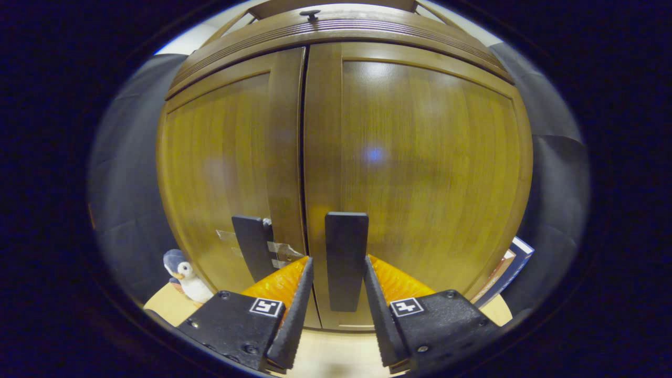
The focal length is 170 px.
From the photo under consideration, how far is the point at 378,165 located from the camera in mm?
132

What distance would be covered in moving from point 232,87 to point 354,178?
0.17 m

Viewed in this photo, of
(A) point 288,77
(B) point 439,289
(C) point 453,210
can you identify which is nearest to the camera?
(A) point 288,77

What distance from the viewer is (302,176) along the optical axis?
137 millimetres

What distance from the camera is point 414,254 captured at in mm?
155

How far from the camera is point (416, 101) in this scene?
0.11 metres

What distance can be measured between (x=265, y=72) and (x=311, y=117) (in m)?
0.08

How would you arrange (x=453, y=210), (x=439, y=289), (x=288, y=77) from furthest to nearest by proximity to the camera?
(x=439, y=289)
(x=453, y=210)
(x=288, y=77)

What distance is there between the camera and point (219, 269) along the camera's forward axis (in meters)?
0.21

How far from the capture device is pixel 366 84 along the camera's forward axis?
0.368 ft

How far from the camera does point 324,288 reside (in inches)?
6.77

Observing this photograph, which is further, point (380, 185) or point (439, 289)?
point (439, 289)

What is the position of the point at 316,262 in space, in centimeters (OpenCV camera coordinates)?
(-2.1, 8.1, 15.9)

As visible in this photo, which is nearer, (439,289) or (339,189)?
(339,189)

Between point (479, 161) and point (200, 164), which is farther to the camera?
point (200, 164)

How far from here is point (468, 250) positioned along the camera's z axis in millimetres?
148

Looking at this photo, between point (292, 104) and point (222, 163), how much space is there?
3.91 inches

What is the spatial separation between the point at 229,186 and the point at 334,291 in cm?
16.5

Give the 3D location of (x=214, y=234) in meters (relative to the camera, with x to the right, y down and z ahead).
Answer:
(-0.165, 0.064, 0.177)

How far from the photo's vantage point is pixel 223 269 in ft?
0.66

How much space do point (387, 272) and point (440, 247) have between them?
8.7 centimetres

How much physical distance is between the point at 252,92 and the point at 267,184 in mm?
104

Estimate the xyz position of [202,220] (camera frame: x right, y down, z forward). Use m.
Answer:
(-0.184, 0.042, 0.172)
